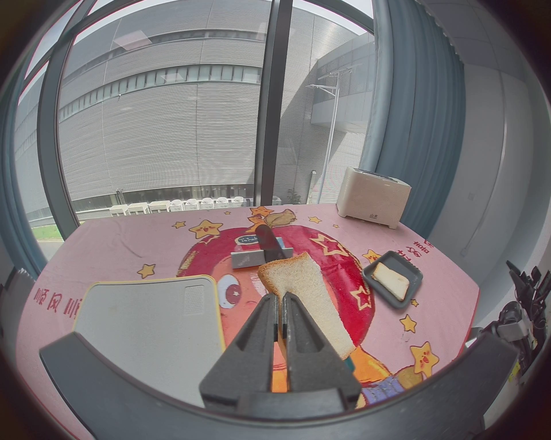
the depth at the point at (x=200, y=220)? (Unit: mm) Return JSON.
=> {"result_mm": 387}
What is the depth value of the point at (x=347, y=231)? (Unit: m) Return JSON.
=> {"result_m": 0.409}
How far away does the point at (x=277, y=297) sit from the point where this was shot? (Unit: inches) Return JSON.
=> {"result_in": 3.0}
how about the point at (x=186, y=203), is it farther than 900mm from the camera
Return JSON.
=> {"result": false}
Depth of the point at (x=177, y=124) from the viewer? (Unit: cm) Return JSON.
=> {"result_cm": 52.9}
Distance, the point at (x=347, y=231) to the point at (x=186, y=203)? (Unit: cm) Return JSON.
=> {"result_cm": 76.1}
